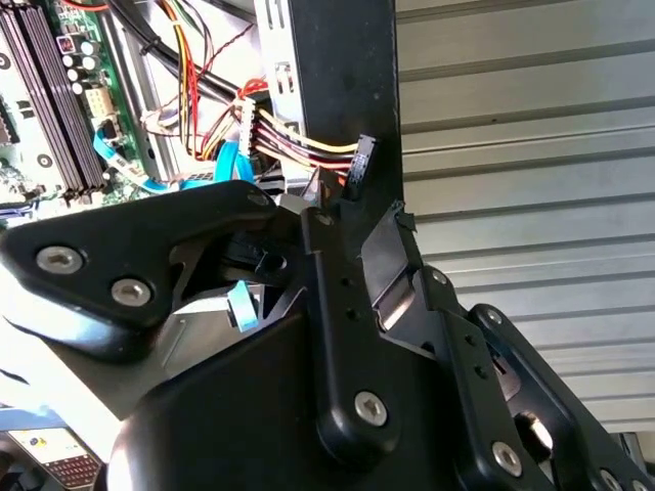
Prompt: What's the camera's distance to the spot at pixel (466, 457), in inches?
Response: 2.8

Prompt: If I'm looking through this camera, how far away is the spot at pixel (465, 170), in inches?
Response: 13.6

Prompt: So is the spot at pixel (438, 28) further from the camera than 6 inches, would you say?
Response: Yes.

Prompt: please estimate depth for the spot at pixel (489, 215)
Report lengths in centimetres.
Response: 36.4

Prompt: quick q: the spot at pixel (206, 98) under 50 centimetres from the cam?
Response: Yes.

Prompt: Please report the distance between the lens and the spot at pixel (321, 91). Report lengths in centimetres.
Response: 15.0

